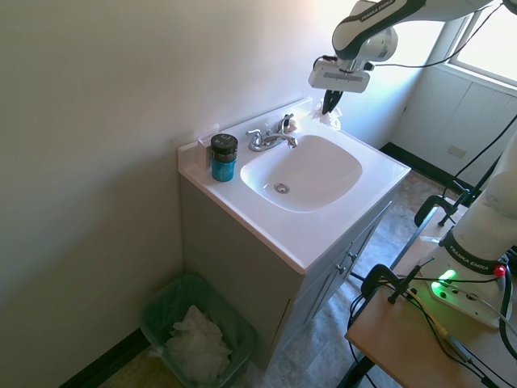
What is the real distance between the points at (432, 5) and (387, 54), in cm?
19.6
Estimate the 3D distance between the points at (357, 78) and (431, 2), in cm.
36.2
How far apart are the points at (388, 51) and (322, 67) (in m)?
0.185
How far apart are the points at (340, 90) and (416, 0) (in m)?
0.376
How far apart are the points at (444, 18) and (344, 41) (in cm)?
21.1
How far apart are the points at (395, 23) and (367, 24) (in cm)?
6.4
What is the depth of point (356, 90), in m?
1.012
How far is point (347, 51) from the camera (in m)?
0.777
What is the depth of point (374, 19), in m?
0.704
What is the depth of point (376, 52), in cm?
80.3
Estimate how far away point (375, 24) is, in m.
0.703
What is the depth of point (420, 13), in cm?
64.4
